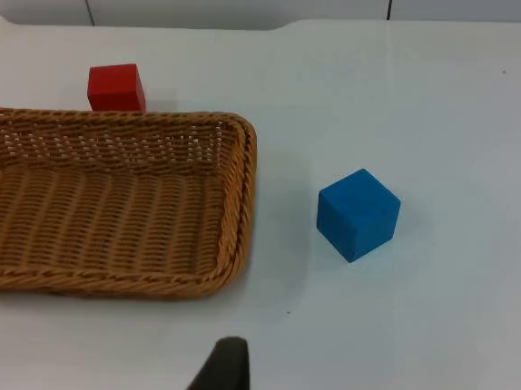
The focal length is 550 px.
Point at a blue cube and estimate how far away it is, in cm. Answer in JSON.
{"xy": [357, 214], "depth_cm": 45.3}
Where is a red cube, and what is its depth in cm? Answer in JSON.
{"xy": [117, 86], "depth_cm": 57.0}
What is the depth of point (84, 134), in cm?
52.5
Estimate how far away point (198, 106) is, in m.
0.622
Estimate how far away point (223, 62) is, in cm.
67.6
